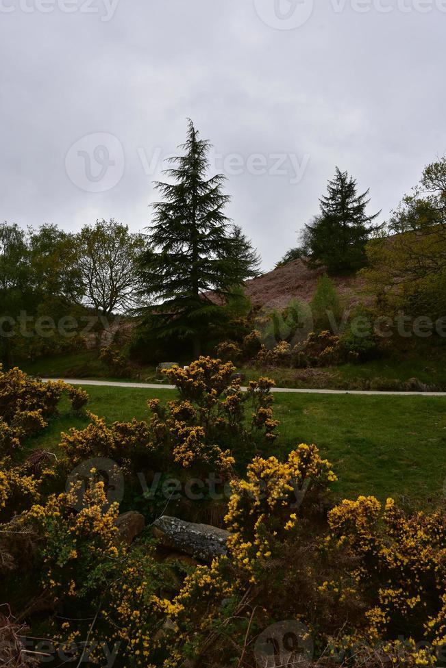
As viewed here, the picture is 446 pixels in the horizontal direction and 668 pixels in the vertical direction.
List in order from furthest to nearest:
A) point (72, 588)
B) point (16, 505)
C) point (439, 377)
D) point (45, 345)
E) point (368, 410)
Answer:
point (45, 345), point (439, 377), point (368, 410), point (16, 505), point (72, 588)

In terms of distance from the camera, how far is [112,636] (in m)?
3.30

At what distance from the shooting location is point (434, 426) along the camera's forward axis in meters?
7.65

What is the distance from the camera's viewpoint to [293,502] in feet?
12.4

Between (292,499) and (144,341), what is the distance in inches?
574

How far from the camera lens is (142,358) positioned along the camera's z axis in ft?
59.4

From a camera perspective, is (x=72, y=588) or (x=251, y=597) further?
(x=72, y=588)

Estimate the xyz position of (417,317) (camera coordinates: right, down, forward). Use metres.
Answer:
(7.56, -0.66, 14.70)

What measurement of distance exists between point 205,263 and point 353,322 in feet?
22.0

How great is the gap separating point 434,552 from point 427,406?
6264mm

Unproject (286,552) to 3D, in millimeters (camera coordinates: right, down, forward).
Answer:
(524, 1800, 3110)

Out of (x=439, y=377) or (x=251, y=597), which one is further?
(x=439, y=377)

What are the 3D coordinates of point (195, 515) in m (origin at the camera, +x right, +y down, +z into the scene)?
(-0.40, 2.64, 5.52)

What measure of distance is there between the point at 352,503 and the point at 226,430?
3.33 m

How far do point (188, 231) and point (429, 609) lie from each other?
1576 centimetres

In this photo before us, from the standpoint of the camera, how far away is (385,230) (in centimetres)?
1349

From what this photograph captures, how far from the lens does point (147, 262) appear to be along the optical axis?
16742 mm

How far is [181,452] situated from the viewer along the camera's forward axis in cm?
587

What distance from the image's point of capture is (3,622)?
116 inches

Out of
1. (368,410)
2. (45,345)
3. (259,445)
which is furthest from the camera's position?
(45,345)

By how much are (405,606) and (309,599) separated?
0.89 m

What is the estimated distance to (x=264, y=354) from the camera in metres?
15.2

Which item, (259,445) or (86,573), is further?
(259,445)
